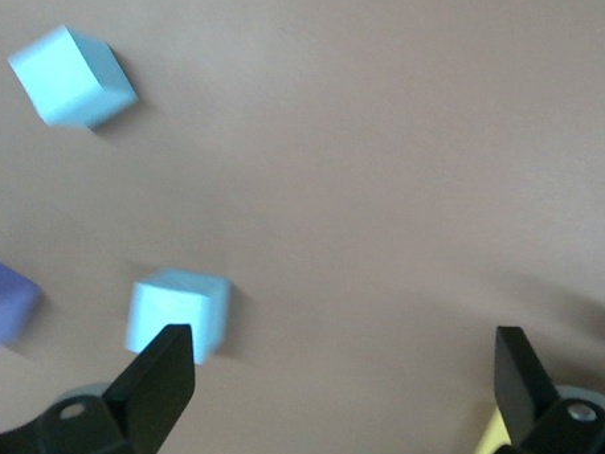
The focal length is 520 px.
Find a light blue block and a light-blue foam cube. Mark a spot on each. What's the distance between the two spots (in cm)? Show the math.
Light blue block: pixel (174, 295), depth ≈ 43.5 cm
Light-blue foam cube: pixel (76, 84), depth ≈ 43.5 cm
Difference across the image ≈ 19.9 cm
Depth difference = 43.5 − 43.5 = 0.0 cm
Straight-line distance = √(difference across the image² + depth difference²) = √(19.9² + 0.0²) = 19.9 cm
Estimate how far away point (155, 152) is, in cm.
49.5
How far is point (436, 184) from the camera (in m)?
0.48
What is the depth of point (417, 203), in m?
0.48
